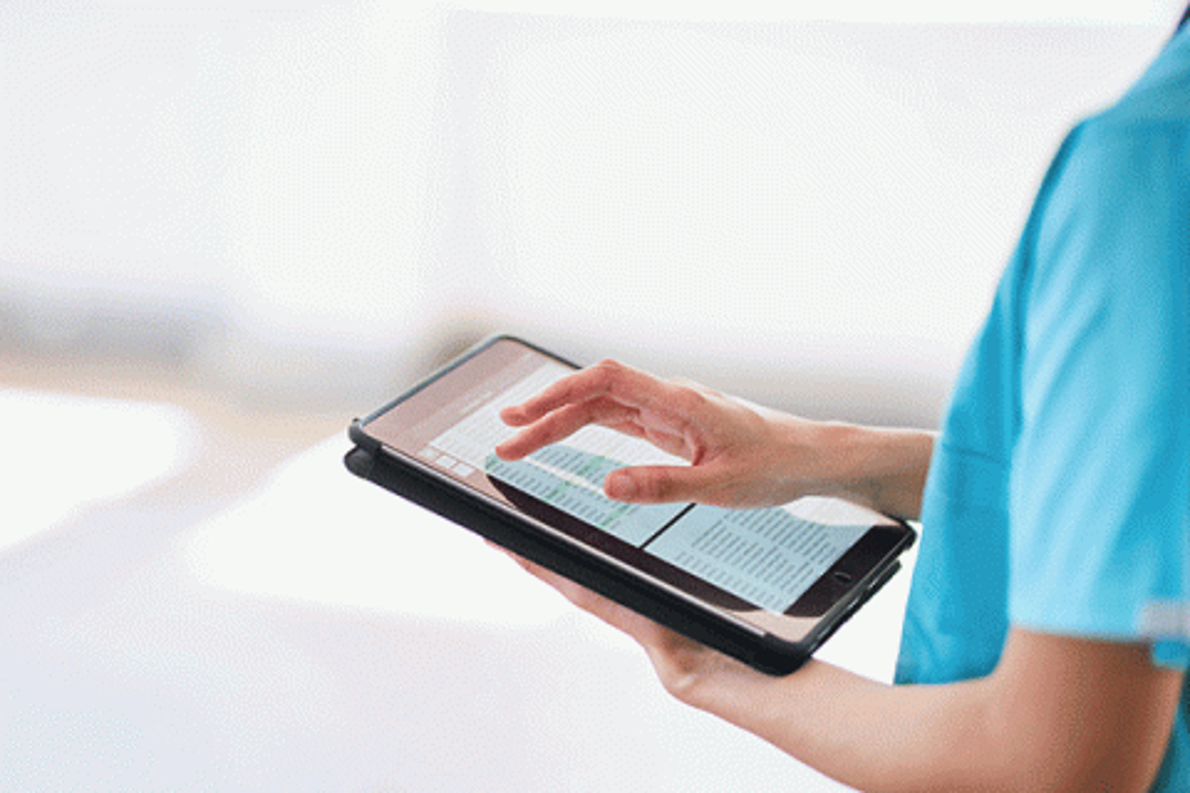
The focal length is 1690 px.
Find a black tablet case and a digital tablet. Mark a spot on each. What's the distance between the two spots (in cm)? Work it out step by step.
Black tablet case: pixel (583, 566), depth ≈ 75.8 cm
Digital tablet: pixel (625, 541), depth ≈ 76.7 cm
Difference in the image plane ≈ 2.2 cm
Depth difference = 76.7 - 75.8 = 0.9 cm
Distance = sqrt(difference in the image plane^2 + depth difference^2) = sqrt(2.2^2 + 0.9^2) = 2.4 cm
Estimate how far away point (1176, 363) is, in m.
0.525
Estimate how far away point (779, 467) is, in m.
0.785
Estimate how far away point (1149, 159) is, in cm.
52.9
